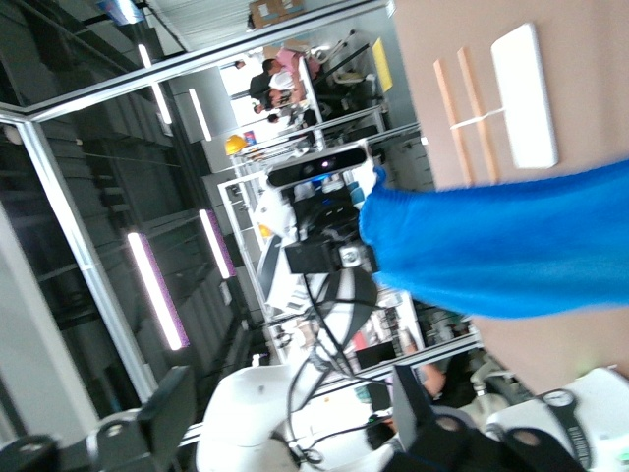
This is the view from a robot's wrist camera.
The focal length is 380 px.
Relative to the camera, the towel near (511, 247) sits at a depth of 0.251 m.
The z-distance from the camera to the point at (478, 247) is 0.261 m.
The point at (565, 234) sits 0.236 m from the camera.
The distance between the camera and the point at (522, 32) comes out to 0.626 m.
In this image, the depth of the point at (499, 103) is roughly 0.756 m.
